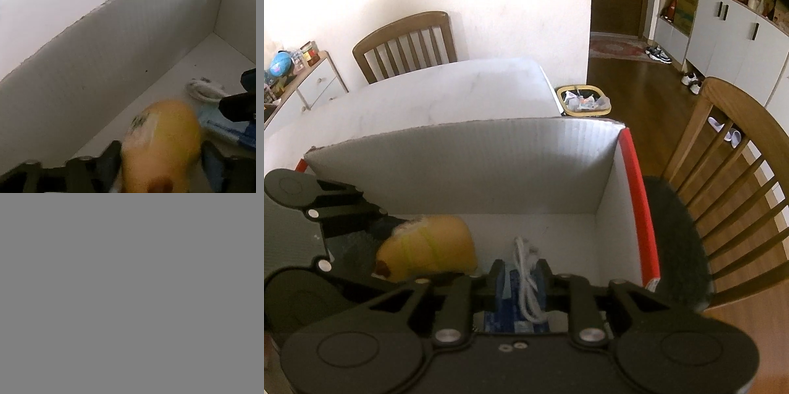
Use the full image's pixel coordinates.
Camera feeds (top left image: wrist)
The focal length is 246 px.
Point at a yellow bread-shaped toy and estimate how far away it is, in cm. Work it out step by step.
Pixel: (161, 148)
Edge pixels: (121, 154), (197, 160)
Span in the image = sqrt((197 - 121)^2 + (160 - 154)^2) = 76 px
Physical span: about 3.8 cm
Distance = focal length * physical span / span in the image = 246 * 3.8 / 76 = 12.3 cm
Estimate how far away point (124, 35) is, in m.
0.135
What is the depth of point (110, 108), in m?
0.174
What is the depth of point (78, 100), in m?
0.140
